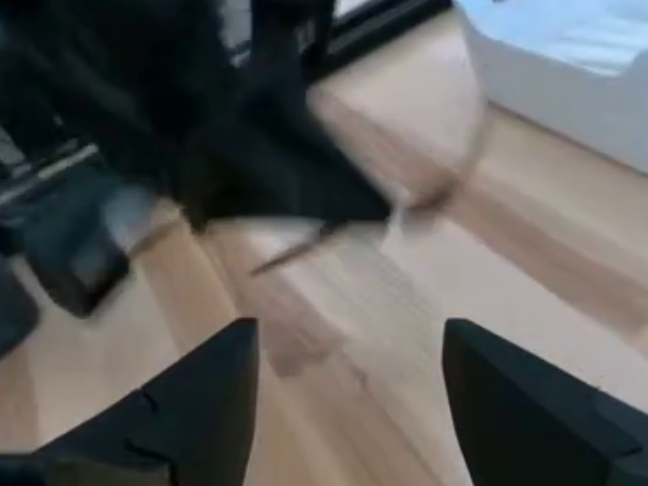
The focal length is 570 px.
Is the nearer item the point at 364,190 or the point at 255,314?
the point at 364,190

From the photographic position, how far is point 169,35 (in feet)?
0.643

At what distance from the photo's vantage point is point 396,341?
28.7 cm

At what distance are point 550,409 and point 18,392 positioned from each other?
36.6 cm

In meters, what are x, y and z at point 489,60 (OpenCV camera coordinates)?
(0.109, -0.122, 0.385)

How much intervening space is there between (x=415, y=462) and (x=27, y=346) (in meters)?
0.287

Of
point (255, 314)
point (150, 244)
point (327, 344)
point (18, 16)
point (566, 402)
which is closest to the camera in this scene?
point (566, 402)

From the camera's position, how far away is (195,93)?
219 mm

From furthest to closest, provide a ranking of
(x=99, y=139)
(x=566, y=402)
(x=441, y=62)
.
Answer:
(x=441, y=62), (x=99, y=139), (x=566, y=402)

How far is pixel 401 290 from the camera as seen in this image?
12.28 inches

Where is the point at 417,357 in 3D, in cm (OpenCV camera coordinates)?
(4.4, 5.5, 27.6)

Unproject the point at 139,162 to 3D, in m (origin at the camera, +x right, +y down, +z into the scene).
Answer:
(-0.074, -0.032, 0.226)

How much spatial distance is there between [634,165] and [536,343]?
0.129 meters

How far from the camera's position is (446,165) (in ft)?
1.253

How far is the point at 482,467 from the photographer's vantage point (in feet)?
0.294

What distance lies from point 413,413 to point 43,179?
0.455 metres

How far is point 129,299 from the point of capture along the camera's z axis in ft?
1.269

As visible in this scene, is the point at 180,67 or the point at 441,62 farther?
the point at 441,62

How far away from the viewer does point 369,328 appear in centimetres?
29.9

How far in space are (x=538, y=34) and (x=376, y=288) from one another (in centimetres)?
25.1

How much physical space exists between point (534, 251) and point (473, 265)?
32 millimetres

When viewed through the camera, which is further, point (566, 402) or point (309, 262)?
point (309, 262)

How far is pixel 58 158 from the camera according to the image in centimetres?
57.9
